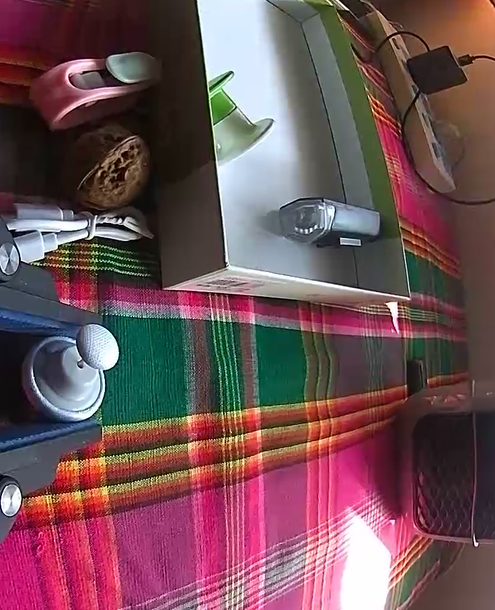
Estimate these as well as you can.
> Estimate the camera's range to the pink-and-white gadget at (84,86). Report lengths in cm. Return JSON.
{"estimate_cm": 11.9}
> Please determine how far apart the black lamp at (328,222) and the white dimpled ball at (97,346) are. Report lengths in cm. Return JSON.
{"estimate_cm": 13.1}
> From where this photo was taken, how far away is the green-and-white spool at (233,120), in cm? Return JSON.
{"estimate_cm": 16.0}
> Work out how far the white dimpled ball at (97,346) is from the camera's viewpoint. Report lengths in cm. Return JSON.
{"estimate_cm": 9.7}
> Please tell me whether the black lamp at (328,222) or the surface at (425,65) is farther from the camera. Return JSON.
{"estimate": "surface at (425,65)"}
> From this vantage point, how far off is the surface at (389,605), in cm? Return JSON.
{"estimate_cm": 27.2}
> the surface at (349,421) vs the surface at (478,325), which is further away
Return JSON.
{"estimate": "surface at (478,325)"}
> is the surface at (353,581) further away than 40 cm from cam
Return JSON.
{"estimate": false}
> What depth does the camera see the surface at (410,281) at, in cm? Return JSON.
{"estimate_cm": 33.8}
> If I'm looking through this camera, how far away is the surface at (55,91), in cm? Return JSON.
{"estimate_cm": 11.3}
